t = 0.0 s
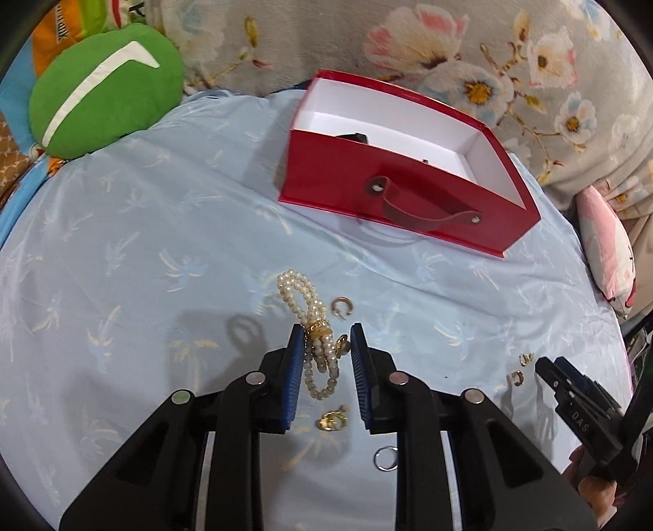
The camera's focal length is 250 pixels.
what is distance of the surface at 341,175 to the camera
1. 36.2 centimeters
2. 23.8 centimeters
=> 2
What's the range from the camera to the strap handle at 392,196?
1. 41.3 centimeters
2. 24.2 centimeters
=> 2
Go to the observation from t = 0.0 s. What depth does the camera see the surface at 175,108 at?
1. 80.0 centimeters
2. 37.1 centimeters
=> 2
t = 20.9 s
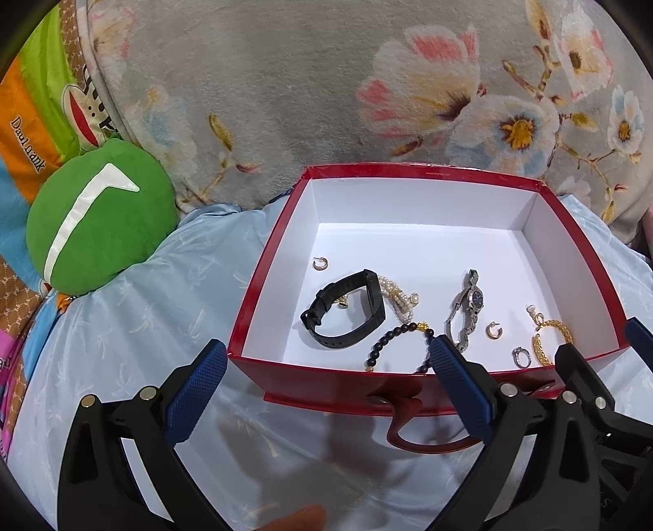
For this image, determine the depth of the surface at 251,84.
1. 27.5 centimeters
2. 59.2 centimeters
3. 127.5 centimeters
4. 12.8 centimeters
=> 1
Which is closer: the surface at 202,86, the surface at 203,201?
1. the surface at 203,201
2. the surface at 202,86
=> 2
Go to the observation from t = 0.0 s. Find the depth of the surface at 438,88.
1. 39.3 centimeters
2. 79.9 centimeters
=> 1
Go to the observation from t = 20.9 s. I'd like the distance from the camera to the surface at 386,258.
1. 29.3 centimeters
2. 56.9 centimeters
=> 1
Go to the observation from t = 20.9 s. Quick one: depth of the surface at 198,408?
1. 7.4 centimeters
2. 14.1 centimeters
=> 1
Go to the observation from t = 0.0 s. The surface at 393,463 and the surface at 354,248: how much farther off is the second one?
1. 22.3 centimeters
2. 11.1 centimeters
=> 2
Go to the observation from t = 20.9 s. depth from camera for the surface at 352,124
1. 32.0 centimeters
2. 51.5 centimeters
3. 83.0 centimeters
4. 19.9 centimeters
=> 1
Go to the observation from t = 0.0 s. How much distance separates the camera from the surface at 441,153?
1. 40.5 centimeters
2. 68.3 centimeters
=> 1
